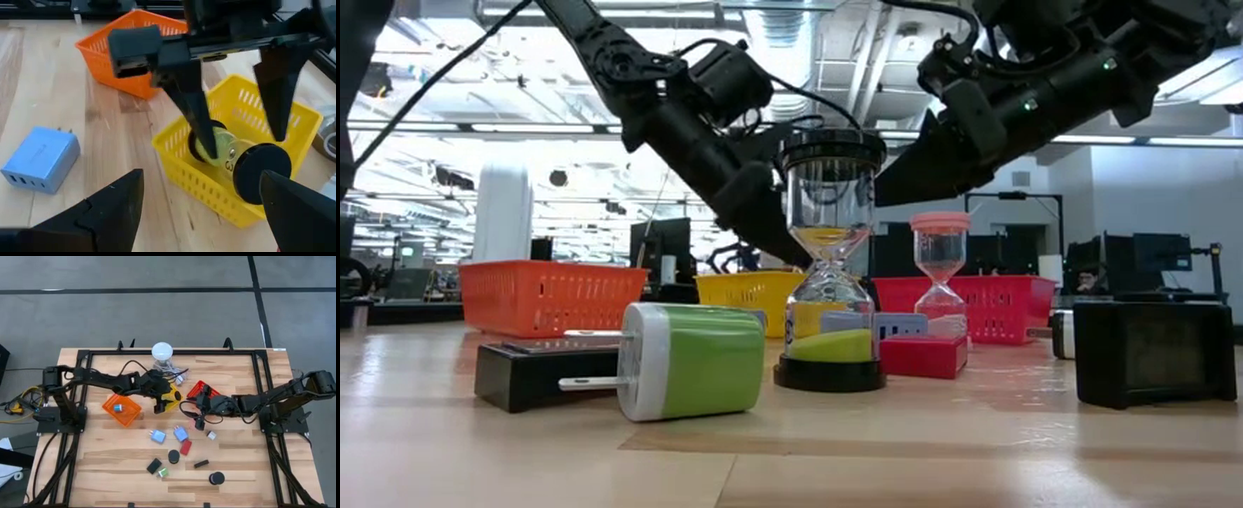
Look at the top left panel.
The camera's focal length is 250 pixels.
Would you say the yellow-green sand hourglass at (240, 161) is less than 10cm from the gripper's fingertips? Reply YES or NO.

YES

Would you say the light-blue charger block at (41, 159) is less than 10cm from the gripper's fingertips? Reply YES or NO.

NO

